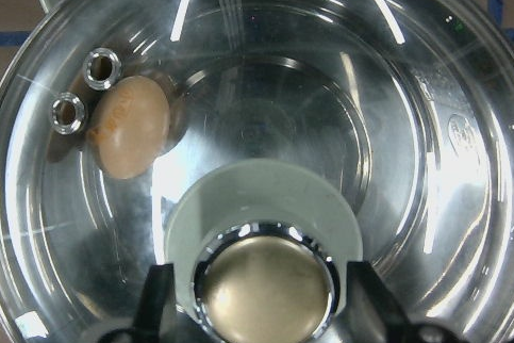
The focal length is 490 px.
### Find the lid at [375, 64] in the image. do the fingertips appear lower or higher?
Lower

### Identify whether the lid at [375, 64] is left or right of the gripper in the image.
right

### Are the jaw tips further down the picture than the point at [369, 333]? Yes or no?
No

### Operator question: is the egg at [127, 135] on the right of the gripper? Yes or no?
No

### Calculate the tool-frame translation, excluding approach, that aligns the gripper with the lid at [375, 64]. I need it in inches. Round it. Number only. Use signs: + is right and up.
3, 3

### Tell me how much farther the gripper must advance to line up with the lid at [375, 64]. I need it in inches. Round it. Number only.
4

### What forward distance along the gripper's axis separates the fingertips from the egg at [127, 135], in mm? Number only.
102

